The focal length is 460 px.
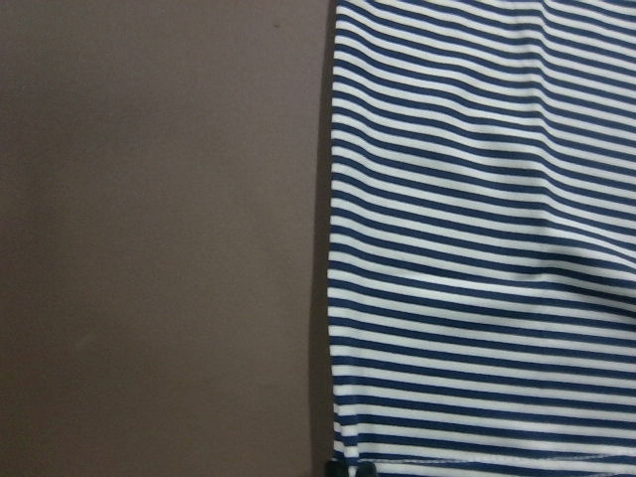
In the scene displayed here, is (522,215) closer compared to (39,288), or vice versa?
(39,288)

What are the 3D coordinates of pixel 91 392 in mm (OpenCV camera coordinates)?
(-76, 51, 156)

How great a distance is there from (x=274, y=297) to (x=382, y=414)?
2.24 inches

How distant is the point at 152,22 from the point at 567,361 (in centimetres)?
21.0

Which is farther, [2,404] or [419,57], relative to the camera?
[419,57]

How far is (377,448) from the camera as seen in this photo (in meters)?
0.16

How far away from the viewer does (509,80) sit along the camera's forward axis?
0.654 ft

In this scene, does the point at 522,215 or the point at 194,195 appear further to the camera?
the point at 522,215

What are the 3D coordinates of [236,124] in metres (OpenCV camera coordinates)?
(-0.031, -0.043, 0.172)

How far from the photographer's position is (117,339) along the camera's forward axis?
159 millimetres

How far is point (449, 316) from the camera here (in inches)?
7.04

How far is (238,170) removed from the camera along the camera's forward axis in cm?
17.1

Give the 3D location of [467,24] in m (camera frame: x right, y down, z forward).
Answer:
(0.065, -0.094, 0.200)

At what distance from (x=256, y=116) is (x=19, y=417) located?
13.2cm

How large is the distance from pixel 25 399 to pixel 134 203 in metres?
0.07

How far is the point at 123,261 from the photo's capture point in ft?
0.53

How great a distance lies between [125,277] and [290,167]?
7.1 cm

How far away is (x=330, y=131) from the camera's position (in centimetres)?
17.7

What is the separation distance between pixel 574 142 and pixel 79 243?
0.668 ft

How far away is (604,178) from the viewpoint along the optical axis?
0.20 m

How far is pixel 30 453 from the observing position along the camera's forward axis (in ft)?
0.50
